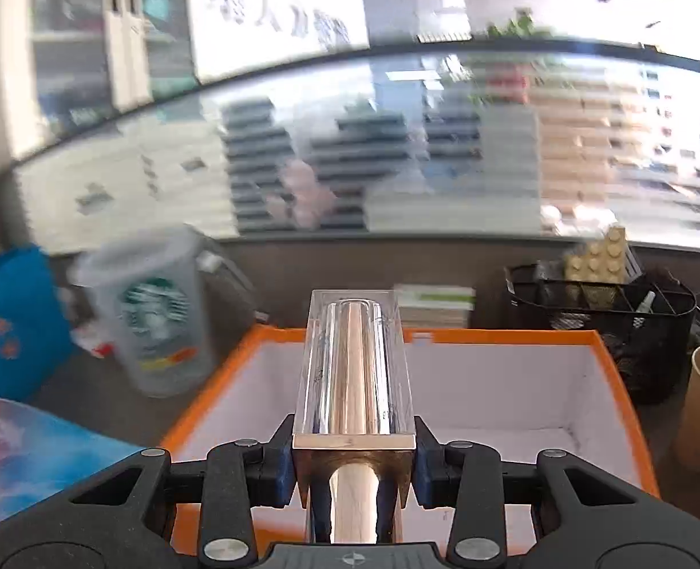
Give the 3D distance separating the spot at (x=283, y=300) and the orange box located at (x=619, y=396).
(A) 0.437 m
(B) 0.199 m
A

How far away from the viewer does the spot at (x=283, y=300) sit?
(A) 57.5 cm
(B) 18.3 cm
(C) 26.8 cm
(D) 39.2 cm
A

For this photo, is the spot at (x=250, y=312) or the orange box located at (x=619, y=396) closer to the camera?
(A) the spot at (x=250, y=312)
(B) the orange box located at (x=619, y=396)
B

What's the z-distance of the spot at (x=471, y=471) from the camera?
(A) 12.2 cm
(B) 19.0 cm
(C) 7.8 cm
C

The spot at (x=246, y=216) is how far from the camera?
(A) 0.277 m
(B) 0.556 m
B

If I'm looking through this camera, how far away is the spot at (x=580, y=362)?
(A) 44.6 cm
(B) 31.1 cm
B

